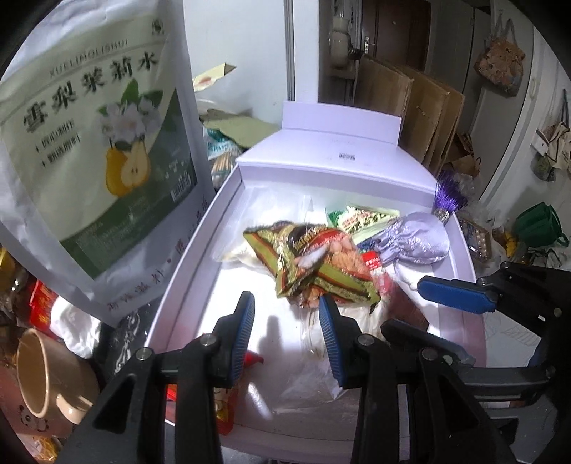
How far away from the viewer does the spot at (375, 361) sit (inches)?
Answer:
2.5 in
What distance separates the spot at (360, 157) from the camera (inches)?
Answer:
8.8 in
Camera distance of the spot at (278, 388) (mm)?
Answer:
134 mm
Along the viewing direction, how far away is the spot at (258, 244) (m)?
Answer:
0.159 m
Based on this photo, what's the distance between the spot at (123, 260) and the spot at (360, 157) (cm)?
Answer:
25.2 cm
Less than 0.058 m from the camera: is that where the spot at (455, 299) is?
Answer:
No
